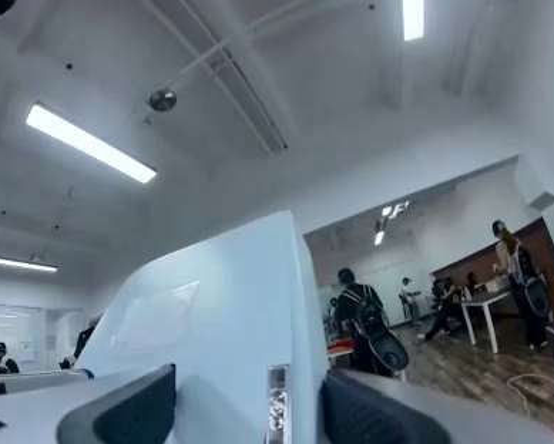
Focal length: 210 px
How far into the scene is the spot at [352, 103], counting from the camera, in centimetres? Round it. 278 centimetres
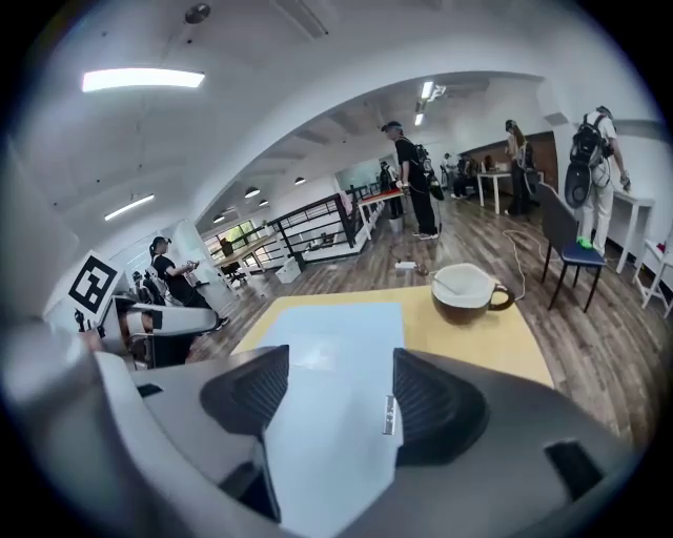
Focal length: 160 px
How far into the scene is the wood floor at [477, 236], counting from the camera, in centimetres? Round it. 179 centimetres
